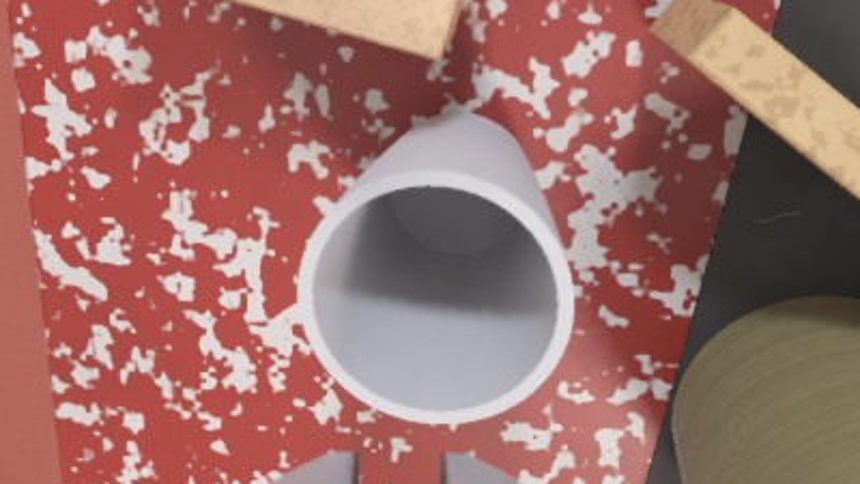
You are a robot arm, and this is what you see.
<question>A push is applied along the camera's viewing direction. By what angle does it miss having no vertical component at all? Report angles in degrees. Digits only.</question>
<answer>68</answer>
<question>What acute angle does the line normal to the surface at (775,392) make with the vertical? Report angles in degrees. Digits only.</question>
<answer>87</answer>
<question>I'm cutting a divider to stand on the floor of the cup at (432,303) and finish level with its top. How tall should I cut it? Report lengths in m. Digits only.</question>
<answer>0.07</answer>
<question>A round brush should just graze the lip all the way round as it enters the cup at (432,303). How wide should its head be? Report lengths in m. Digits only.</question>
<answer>0.05</answer>
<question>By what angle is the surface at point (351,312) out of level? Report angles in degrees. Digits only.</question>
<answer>87</answer>
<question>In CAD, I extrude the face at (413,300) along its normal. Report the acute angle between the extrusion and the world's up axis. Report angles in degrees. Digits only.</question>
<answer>85</answer>
